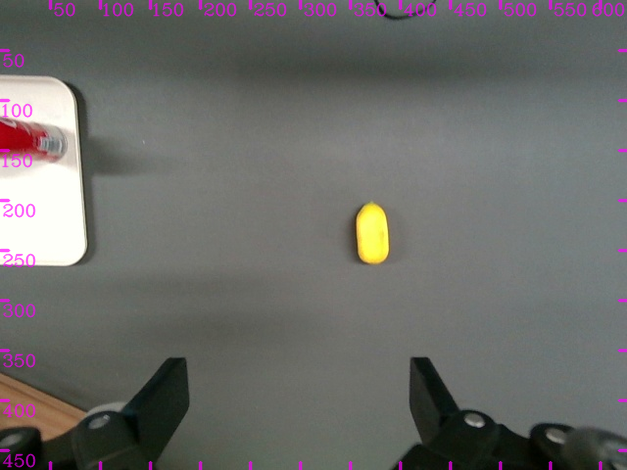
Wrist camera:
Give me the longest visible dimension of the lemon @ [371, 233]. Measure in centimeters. 8.7 centimeters.
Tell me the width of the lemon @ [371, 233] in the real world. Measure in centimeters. 4.6 centimeters.
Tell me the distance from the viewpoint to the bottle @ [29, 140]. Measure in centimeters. 47.0 centimeters.
